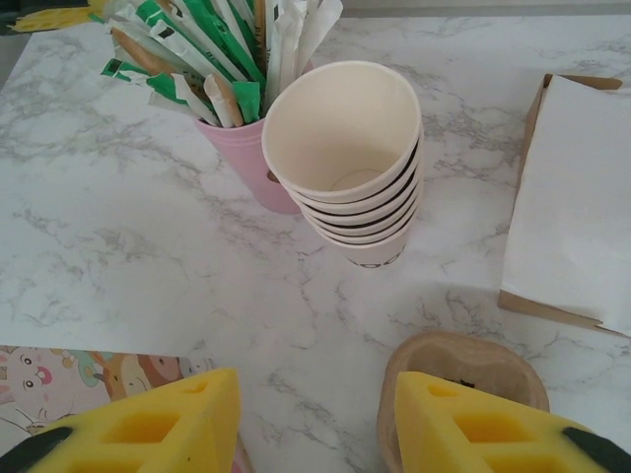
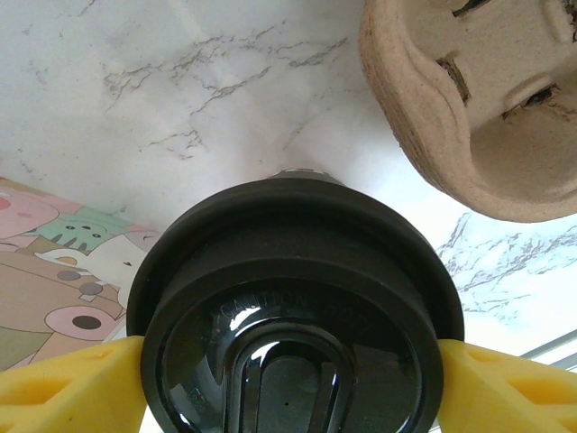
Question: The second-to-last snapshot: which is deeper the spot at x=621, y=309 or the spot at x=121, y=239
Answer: The spot at x=121, y=239.

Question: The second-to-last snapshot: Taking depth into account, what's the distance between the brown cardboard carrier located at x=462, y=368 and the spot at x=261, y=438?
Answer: 7.6 inches.

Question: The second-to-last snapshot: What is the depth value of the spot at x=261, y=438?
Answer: 13.8 inches.

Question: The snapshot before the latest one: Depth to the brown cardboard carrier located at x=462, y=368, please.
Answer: 10.9 inches.

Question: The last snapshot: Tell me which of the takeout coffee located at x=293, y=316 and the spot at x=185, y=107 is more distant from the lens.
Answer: The spot at x=185, y=107.

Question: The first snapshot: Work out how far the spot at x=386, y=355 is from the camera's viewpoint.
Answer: 13.7 inches.

